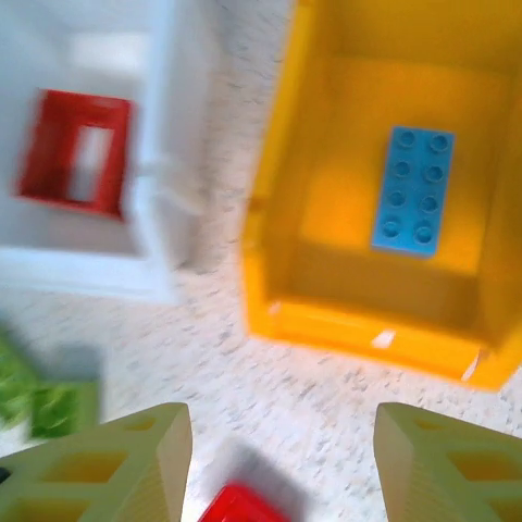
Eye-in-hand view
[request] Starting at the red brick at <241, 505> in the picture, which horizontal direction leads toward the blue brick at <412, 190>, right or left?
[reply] Right.
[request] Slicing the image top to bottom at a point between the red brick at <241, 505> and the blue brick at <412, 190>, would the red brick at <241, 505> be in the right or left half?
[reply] Left.
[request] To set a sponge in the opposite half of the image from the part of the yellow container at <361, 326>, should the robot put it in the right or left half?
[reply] Left.
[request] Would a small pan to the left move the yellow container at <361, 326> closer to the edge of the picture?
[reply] Yes.
